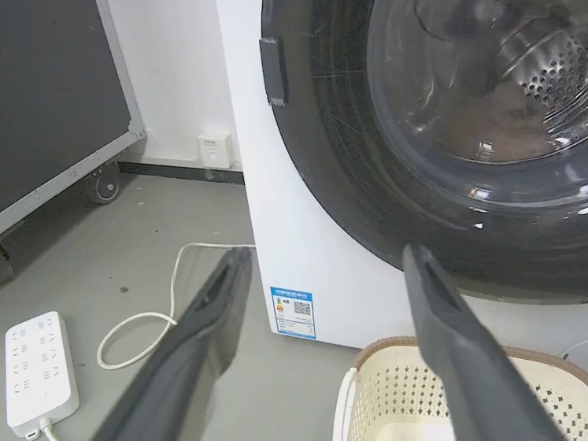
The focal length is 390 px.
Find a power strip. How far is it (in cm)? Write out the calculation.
Location: (42, 398)
Edges: (6, 382), (73, 370)
Size in the image = √((73 - 6)² + (382 - 370)²) = 68 px
True size ≈ 11.0 cm
Depth = focal length · true size / size in the image = 390 · 11.0 / 68 = 63.1 cm
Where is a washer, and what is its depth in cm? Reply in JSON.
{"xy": [556, 118], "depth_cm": 40.3}
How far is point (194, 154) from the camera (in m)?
1.191
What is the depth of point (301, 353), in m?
0.670
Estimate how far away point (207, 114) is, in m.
1.100
